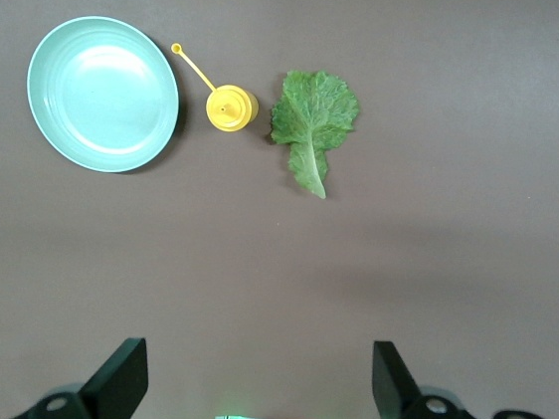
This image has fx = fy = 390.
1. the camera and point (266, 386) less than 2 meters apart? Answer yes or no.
yes
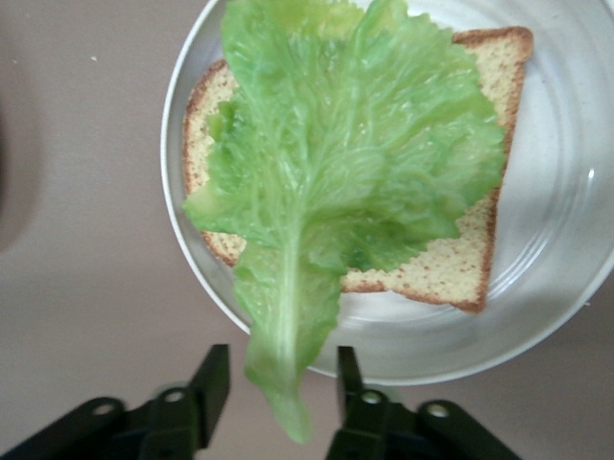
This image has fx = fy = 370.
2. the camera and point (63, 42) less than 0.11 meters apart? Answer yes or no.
no
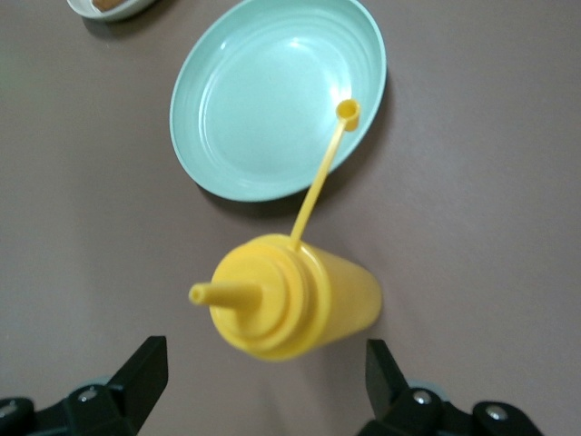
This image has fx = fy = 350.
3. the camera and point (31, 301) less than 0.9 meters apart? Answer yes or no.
yes
